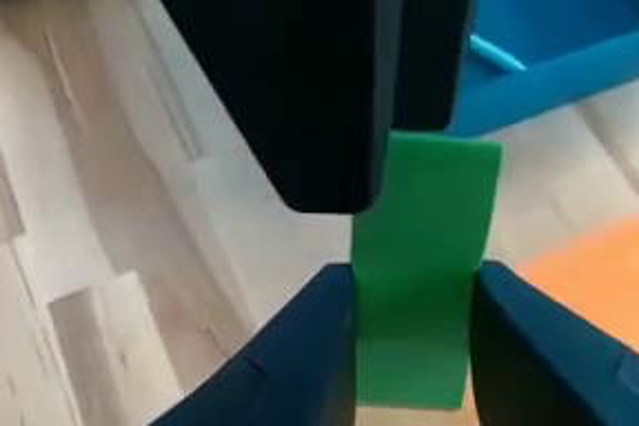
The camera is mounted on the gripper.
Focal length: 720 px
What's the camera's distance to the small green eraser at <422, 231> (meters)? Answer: 0.099 m
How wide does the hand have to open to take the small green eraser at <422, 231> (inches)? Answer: 0.7 in
